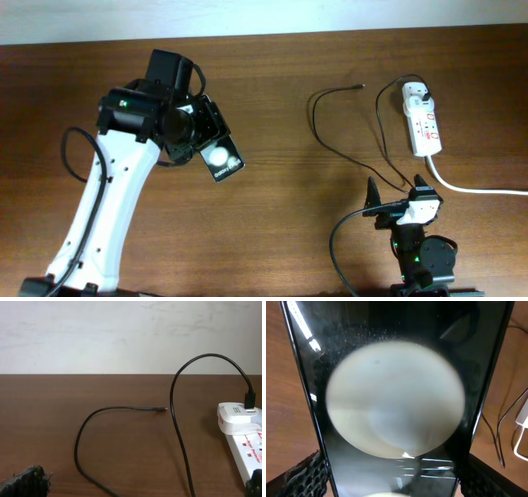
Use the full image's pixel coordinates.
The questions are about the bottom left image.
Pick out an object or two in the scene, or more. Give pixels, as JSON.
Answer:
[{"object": "cable", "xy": [182, 446]}]

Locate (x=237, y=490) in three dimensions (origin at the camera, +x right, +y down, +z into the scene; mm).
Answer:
(144, 124, 276)

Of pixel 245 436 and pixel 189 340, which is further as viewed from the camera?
pixel 189 340

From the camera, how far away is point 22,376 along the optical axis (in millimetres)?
660

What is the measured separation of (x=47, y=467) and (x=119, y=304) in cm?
41.7

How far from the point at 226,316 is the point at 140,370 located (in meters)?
0.269

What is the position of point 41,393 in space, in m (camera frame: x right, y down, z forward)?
(-0.225, -0.015, 0.561)

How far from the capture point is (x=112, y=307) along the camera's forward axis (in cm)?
55.2

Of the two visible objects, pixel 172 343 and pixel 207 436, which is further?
pixel 172 343

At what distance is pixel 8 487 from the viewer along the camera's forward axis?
2.94 inches

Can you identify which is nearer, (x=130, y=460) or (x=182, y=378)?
(x=130, y=460)

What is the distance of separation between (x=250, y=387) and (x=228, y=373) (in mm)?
303

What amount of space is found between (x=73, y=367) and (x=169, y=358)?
0.285 m

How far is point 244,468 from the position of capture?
281mm

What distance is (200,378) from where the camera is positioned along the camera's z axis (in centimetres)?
58.5

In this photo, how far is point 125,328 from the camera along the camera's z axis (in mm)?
574

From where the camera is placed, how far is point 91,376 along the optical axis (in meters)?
0.642

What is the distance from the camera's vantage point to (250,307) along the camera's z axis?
50.9cm
